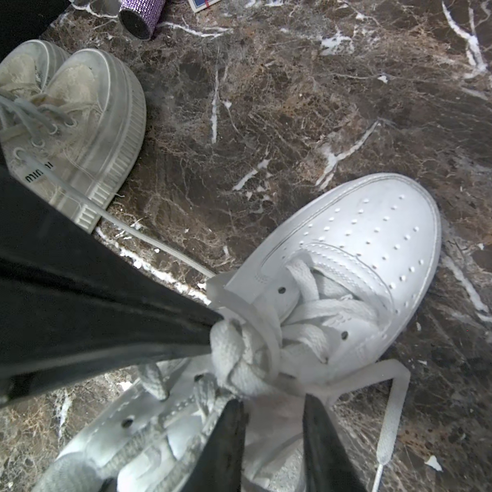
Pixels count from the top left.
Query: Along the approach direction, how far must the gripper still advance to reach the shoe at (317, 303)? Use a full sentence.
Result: The approach-axis offset between the TCP and the shoe at (317, 303) is 3.9 cm.
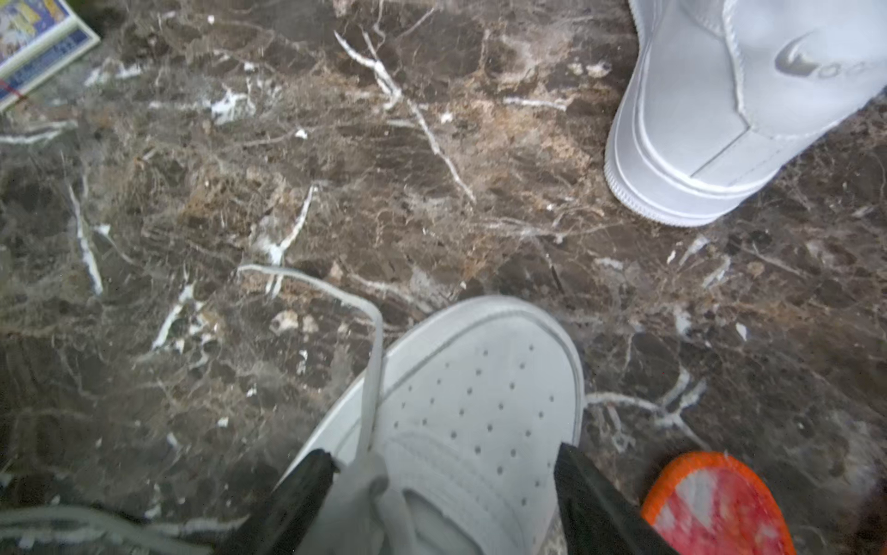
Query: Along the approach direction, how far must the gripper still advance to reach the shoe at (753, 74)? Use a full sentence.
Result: The approach-axis offset between the TCP and the shoe at (753, 74) is 6.5 cm.
